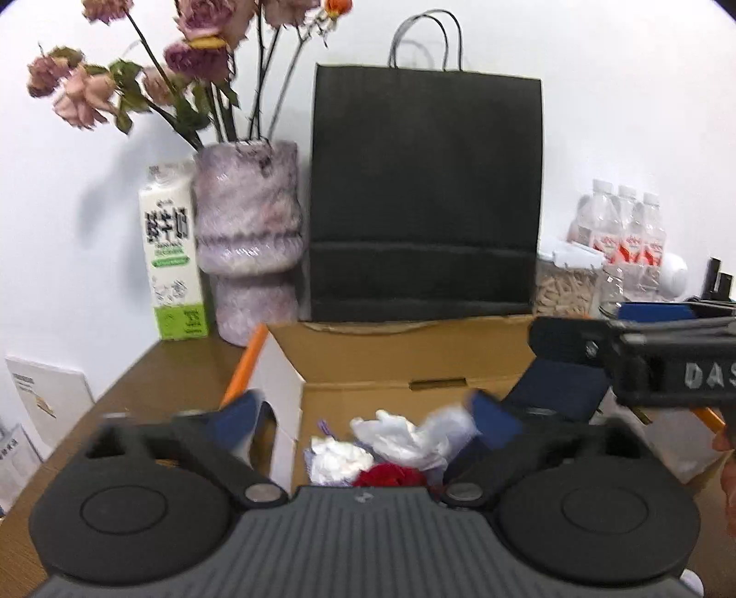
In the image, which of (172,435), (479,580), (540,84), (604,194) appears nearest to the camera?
(479,580)

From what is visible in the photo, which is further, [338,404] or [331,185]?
[331,185]

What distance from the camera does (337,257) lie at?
0.369 meters

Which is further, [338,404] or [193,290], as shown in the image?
[193,290]

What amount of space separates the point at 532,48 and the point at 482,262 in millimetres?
360

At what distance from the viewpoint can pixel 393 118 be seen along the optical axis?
1.062 feet

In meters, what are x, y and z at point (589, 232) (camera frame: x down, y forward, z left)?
(-0.109, 0.415, -0.327)

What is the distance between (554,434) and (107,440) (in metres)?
0.125

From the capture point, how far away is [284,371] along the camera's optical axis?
29.1cm

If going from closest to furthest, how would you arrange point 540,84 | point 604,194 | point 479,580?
1. point 479,580
2. point 540,84
3. point 604,194

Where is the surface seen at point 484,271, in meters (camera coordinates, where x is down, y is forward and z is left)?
(-0.041, 0.372, -0.135)

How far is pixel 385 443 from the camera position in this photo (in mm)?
213

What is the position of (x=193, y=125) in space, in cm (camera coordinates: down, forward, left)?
(-20.2, 30.7, 19.0)

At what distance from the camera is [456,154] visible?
33.3 centimetres

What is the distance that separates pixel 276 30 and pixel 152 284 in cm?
33.9

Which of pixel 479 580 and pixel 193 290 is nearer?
pixel 479 580

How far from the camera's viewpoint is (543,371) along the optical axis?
21.2cm

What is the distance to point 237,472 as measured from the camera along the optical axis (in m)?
0.066

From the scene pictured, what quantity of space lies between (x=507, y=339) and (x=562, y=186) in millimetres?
295

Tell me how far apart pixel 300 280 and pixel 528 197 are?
0.298 metres

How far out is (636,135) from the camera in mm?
394

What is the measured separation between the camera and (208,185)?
331mm

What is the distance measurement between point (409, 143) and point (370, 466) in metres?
0.307
